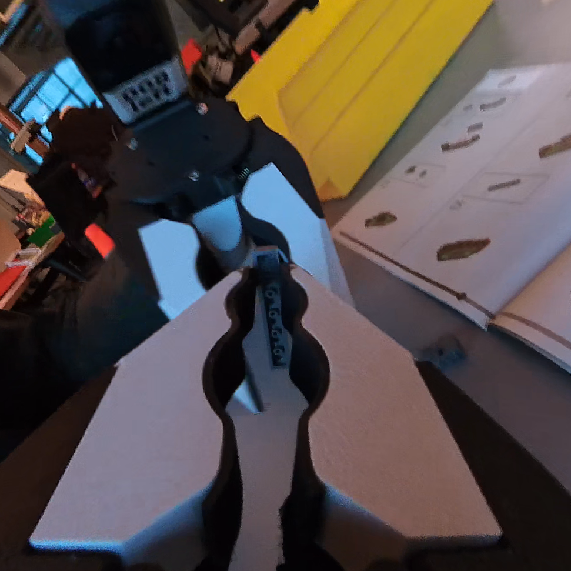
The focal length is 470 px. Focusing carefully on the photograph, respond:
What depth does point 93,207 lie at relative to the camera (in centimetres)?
266.4

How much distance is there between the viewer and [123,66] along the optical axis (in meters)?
0.206

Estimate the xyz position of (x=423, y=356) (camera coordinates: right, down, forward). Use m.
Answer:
(0.063, 0.034, 0.220)

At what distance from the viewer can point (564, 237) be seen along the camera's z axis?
0.216 meters

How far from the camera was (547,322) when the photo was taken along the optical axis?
0.580ft

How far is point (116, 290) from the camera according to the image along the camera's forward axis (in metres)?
0.360

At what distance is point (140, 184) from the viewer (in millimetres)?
234

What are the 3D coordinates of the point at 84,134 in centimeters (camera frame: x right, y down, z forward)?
(-108.9, -80.0, 257.4)

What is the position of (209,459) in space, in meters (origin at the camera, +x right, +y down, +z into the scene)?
(-0.012, 0.028, 0.074)

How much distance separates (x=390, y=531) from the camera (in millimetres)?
63

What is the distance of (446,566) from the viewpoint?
6.0cm

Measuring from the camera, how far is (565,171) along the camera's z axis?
0.796ft
